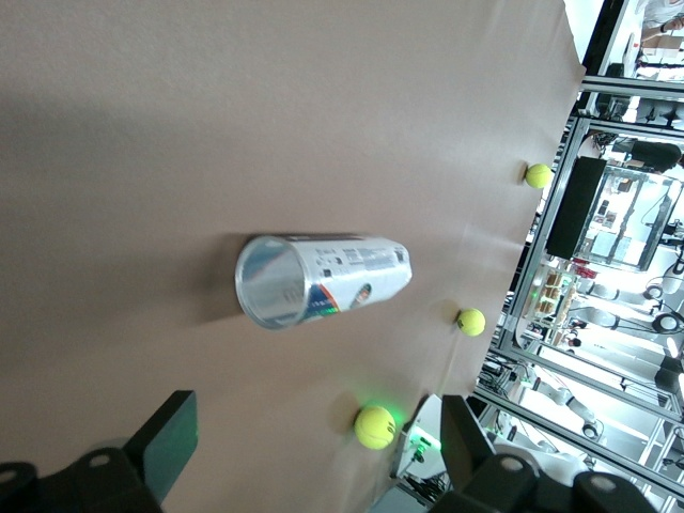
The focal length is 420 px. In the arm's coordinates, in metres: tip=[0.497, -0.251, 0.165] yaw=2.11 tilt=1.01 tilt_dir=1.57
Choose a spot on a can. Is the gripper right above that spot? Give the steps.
Can: pixel (321, 281)
Where the gripper would land: (100, 279)
Error right in the picture ≈ 0.138 m
Error up in the picture ≈ -0.055 m
Picture right, in the arm's axes = (cos(yaw), sin(yaw)) = (cos(2.11), sin(2.11)) = (-0.513, 0.858)
Picture up, in the arm's axes = (-sin(yaw), cos(yaw)) = (-0.858, -0.513)
Move = error right × picture right + error up × picture up = 0.138 × (-0.513, 0.858) + (-0.055) × (-0.858, -0.513) = (-0.024, 0.147) m
Target = tip + move = (0.497, -0.251) + (-0.024, 0.147) = (0.473, -0.104) m
Distance to move = √((-0.024)² + 0.147²) = 0.149 m
Lined up (within 0.02 m)? 0.149 ≥ 0.02, so no
